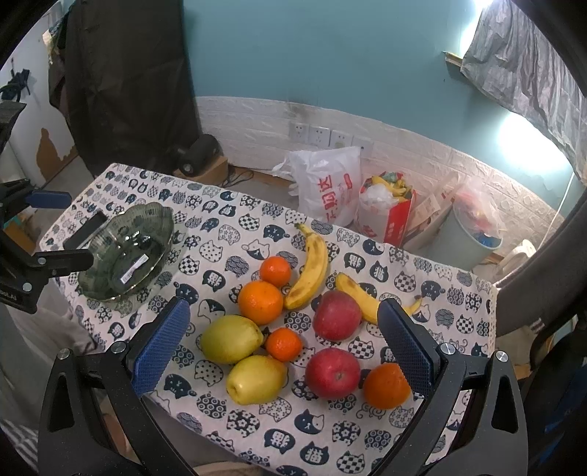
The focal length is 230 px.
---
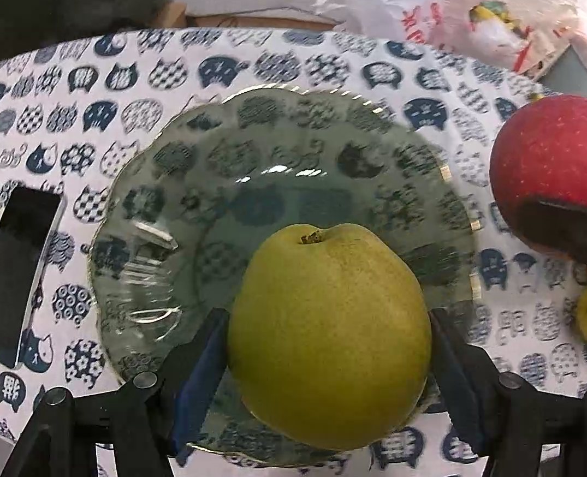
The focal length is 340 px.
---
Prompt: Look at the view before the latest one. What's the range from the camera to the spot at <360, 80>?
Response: 58.9 cm

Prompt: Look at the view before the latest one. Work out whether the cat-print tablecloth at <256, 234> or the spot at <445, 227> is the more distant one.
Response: the spot at <445, 227>

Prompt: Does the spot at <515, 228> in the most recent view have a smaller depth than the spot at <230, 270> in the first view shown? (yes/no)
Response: yes

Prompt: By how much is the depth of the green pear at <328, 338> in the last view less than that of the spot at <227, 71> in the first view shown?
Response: 66.2 cm

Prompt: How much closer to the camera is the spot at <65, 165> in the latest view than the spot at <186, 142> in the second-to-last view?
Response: 72.3 cm

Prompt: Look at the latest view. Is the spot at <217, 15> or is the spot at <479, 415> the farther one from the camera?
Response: the spot at <217, 15>

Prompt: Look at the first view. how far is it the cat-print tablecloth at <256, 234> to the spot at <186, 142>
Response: 85.9 cm

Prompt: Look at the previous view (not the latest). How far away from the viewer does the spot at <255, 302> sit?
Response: 29.2 cm

